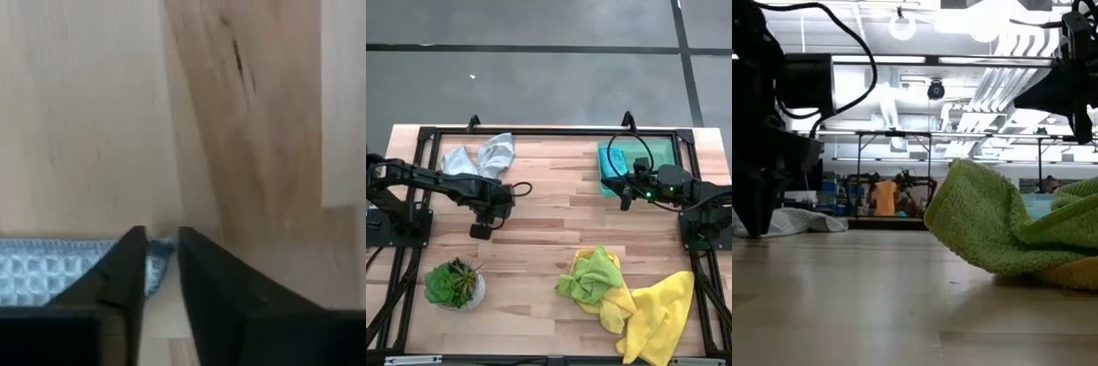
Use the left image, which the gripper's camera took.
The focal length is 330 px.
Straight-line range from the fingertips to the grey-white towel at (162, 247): 6 millimetres.
